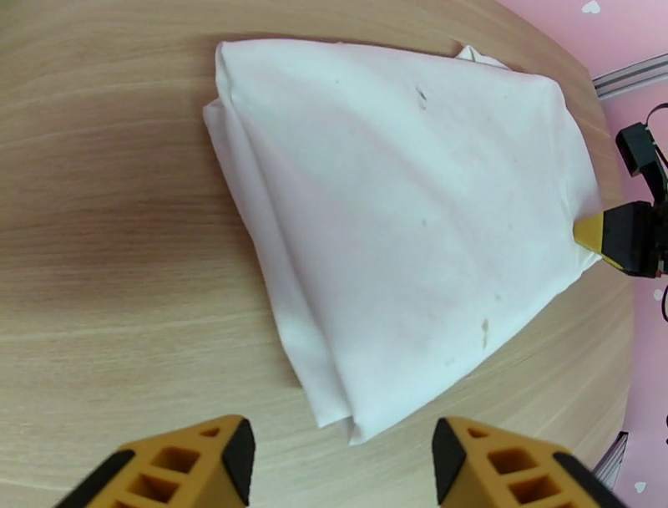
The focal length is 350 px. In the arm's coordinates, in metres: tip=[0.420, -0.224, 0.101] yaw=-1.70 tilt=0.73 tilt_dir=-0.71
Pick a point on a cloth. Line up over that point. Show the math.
Cloth: at (412, 189)
Where the gripper would land: (263, 373)
Gap right in the picture ~ 0.070 m
Gap up in the picture ~ 0.097 m
Picture right, in the arm's axes = (cos(yaw), sin(yaw)) = (cos(-1.70), sin(-1.70)) = (-0.129, -0.992)
Picture up, in the arm's axes = (-sin(yaw), cos(yaw)) = (0.992, -0.129)
Move = gap right * picture right + gap up * picture up = 0.070 * (-0.129, -0.992) + 0.097 * (0.992, -0.129) = (0.087, -0.082) m
Goal = tip + move = (0.420, -0.224) + (0.087, -0.082) = (0.507, -0.306) m
Distance to move = sqrt(0.087**2 + (-0.082)**2) = 0.120 m
Lined up before the move (within 0.02 m)? 0.120 >= 0.02, so no
